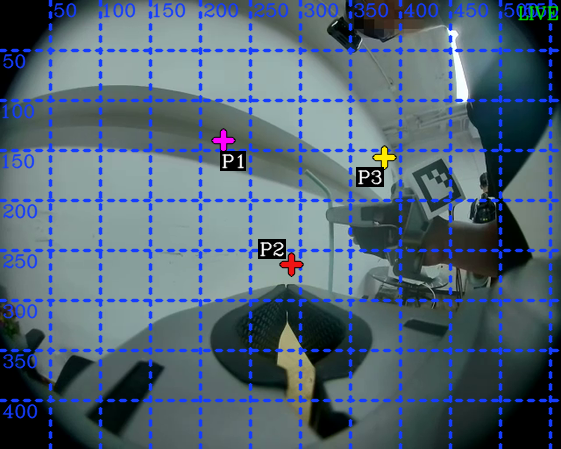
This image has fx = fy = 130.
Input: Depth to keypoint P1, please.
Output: 46.5 cm
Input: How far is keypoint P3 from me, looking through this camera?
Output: 141.6 cm
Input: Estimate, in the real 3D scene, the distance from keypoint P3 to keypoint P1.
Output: 196.0 cm
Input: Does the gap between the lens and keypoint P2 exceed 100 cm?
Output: Nope
